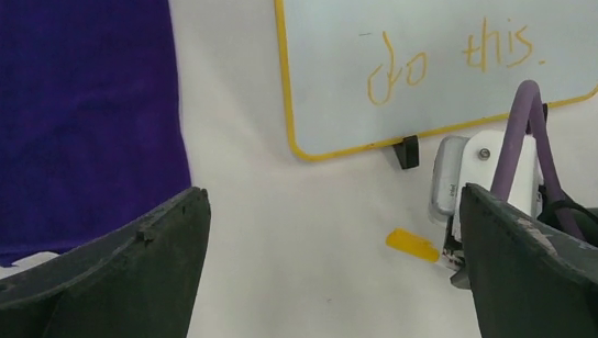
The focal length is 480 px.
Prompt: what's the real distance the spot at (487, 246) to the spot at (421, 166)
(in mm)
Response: 340 mm.

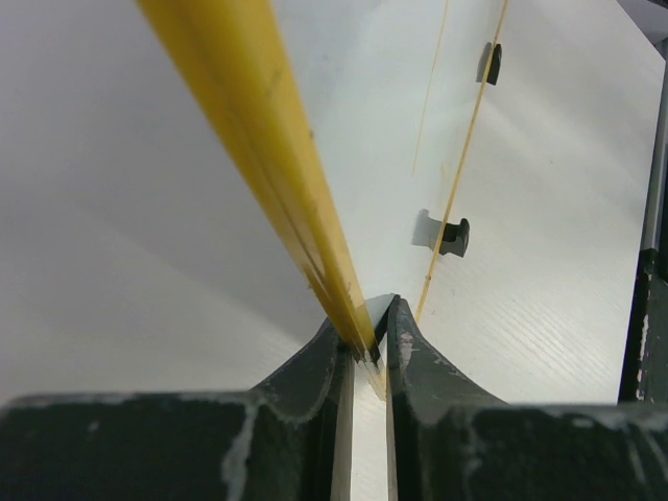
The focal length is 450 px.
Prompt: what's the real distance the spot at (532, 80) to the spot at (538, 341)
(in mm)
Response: 238 mm.

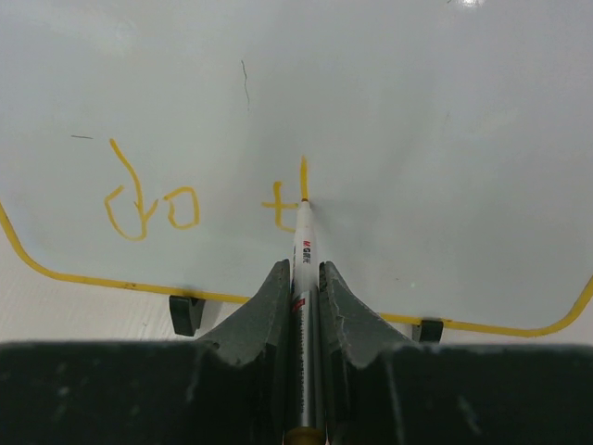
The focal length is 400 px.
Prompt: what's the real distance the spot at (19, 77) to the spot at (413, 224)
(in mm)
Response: 211 mm.

